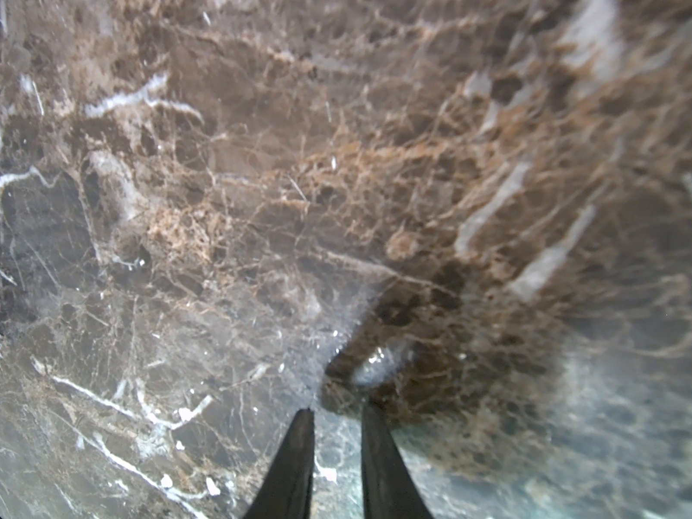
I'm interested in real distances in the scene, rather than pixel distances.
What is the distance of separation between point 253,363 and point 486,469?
0.08m

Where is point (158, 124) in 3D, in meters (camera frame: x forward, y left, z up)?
(0.100, 0.066, 0.044)

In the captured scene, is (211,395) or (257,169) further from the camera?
(211,395)

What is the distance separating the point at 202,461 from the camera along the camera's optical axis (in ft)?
0.47

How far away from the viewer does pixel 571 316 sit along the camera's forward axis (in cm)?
6.9

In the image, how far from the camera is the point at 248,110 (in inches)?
3.37

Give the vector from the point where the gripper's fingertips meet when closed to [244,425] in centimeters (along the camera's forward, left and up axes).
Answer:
(2.7, 4.1, -1.5)

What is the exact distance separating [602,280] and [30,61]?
0.21 meters

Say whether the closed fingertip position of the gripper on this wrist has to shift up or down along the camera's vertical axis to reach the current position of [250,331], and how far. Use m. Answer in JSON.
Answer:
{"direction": "up", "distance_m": 0.025}

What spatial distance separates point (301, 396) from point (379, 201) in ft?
0.24

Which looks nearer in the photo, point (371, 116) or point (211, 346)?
point (371, 116)

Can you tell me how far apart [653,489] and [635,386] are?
26 millimetres

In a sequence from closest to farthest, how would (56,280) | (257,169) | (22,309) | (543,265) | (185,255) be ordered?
(543,265) < (257,169) < (185,255) < (56,280) < (22,309)

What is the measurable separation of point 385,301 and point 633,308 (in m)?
0.05

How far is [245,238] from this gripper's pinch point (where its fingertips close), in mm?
65

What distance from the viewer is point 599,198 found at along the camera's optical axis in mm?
62

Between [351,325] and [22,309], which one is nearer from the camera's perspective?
[351,325]

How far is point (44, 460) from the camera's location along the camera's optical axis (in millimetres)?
229

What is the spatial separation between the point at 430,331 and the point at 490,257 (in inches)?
0.97

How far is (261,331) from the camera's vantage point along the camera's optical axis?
106 mm

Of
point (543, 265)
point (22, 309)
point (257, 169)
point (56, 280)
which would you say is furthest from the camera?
point (22, 309)

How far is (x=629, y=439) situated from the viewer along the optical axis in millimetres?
71

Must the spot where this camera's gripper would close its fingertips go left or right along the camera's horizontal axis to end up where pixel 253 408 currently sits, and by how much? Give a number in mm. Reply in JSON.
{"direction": "left", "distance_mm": 36}

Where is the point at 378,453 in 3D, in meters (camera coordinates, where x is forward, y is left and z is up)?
(0.073, -0.008, -0.045)

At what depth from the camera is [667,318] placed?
2.47 inches

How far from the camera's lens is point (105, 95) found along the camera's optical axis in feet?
0.35

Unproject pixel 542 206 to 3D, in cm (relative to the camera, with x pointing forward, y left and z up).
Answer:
(6.6, -4.3, 1.1)
